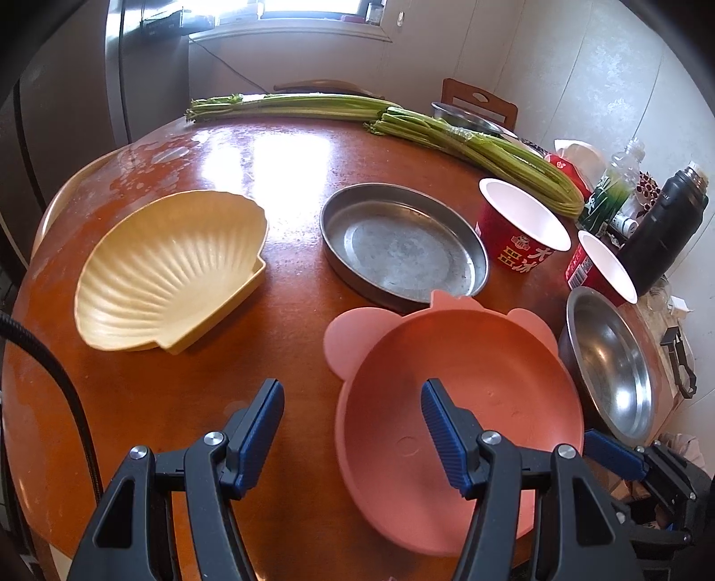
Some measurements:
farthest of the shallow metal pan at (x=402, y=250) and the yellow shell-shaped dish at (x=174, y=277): The shallow metal pan.
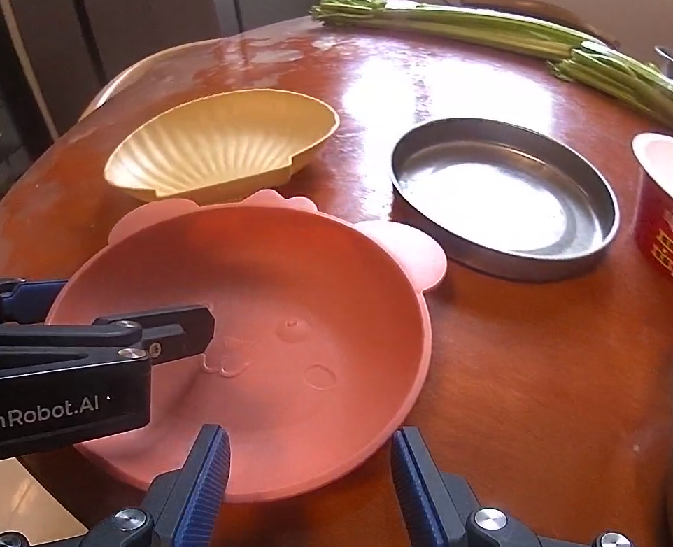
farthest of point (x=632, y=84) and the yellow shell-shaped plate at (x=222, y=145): Point (x=632, y=84).
